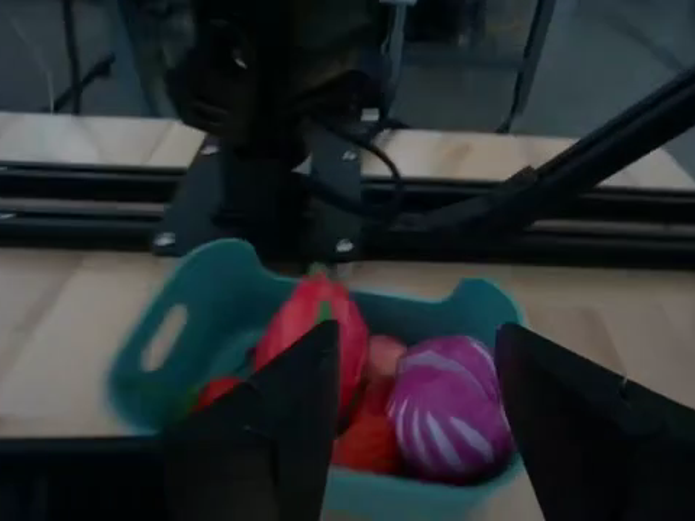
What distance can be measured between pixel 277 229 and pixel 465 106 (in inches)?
99.38

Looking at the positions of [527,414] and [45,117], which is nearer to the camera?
[527,414]

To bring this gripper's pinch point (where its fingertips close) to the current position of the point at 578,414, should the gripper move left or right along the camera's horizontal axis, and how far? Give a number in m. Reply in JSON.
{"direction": "right", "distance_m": 0.018}

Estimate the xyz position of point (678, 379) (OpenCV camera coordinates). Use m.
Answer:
(0.183, 0.066, 0.246)

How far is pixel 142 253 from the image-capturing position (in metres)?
0.313

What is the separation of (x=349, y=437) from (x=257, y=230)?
6.46 inches

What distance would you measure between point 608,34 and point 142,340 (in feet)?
15.256

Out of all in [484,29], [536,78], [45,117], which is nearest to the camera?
[45,117]

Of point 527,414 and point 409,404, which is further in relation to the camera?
point 409,404

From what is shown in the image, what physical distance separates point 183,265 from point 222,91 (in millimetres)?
90

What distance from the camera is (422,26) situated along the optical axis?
2282 mm

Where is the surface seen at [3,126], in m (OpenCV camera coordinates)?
(-0.306, -0.119, 0.433)

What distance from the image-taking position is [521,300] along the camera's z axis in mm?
289

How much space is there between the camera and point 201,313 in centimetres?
23.2

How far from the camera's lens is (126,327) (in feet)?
0.874

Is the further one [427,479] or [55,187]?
[55,187]

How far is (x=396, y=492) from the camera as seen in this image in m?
0.148

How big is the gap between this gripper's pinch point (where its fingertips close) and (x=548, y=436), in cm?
3.6

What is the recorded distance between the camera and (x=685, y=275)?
310mm

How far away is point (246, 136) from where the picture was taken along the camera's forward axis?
26.1 centimetres

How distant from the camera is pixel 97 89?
2.644m

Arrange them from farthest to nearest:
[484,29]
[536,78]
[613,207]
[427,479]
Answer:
[536,78] → [484,29] → [613,207] → [427,479]

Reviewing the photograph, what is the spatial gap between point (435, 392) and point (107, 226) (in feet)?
0.800

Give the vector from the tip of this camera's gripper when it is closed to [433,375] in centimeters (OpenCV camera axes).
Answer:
(1.6, 2.4, 6.7)

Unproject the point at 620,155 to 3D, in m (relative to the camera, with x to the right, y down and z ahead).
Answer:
(0.153, -0.059, 0.253)

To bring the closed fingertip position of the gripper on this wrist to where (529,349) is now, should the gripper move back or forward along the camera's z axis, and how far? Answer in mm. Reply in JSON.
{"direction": "back", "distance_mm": 22}

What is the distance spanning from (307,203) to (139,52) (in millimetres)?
1946
